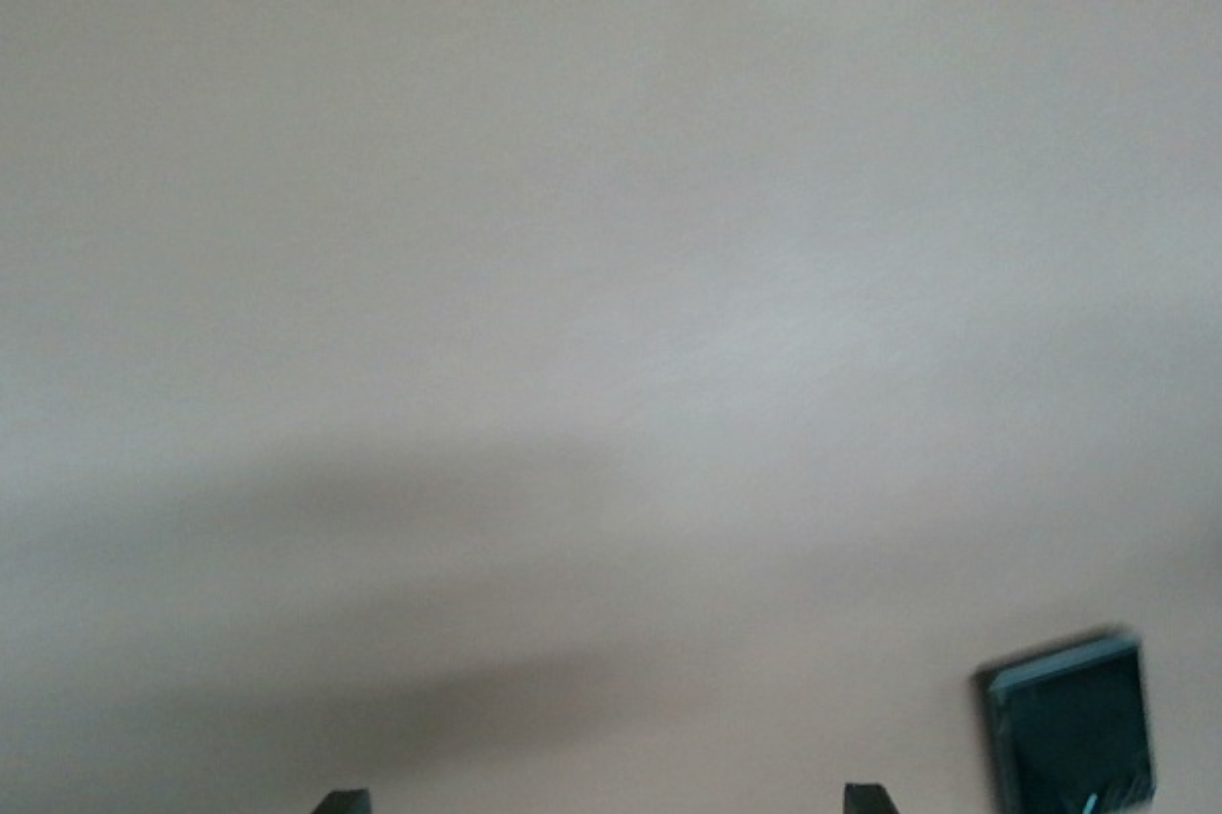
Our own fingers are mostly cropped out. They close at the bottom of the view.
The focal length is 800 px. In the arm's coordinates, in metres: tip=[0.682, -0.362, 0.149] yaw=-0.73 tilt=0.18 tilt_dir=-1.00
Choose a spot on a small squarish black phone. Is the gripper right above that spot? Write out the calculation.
Small squarish black phone: pixel (1067, 730)
Spot straight below the gripper: (569, 608)
Gap right in the picture ≈ 0.214 m
Gap up in the picture ≈ -0.066 m
Picture right, in the arm's axes = (cos(yaw), sin(yaw)) = (cos(-0.73), sin(-0.73)) = (0.745, -0.667)
Picture up, in the arm's axes = (-sin(yaw), cos(yaw)) = (0.667, 0.745)
Move = gap right × picture right + gap up × picture up = 0.214 × (0.745, -0.667) + (-0.066) × (0.667, 0.745) = (0.115, -0.192) m
Target = tip + move = (0.682, -0.362) + (0.115, -0.192) = (0.797, -0.554) m
Length of the move = √(0.115² + (-0.192)²) = 0.224 m
Lined up (within 0.02 m)? 0.224 ≥ 0.02, so no
